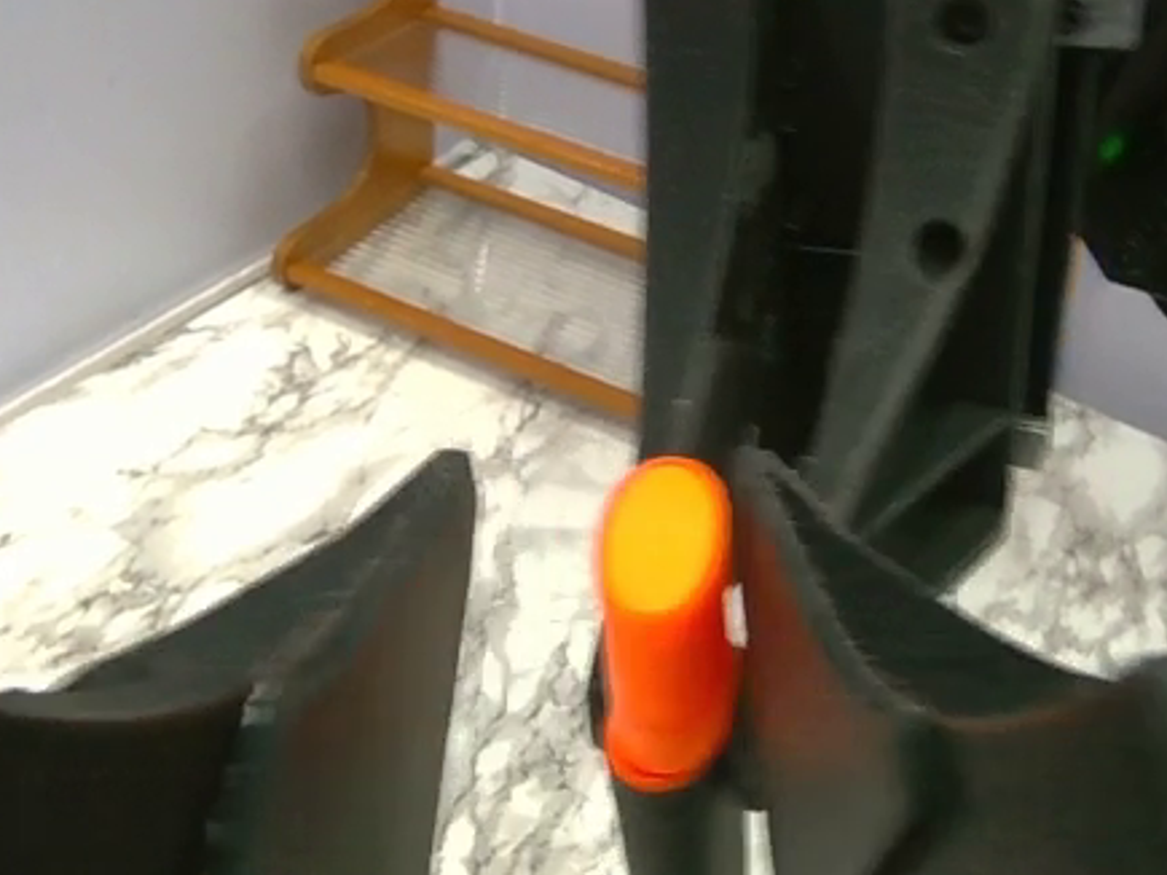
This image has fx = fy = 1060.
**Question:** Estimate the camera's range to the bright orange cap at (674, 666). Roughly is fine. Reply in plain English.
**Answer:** In this image, the depth of the bright orange cap at (674, 666) is roughly 13 cm.

